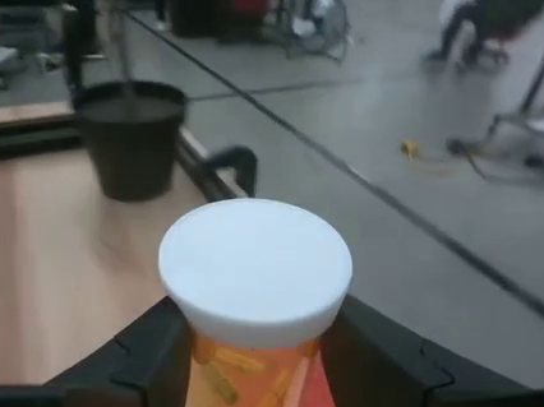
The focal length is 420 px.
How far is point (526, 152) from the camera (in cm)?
252.0
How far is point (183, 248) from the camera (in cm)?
9.7
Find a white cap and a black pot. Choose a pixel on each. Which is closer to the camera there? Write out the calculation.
White cap: at (256, 271), depth ≈ 9.2 cm
Black pot: at (136, 138), depth ≈ 38.5 cm
Compare the depths: 9.2 < 38.5
Answer: white cap
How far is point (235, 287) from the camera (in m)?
0.088
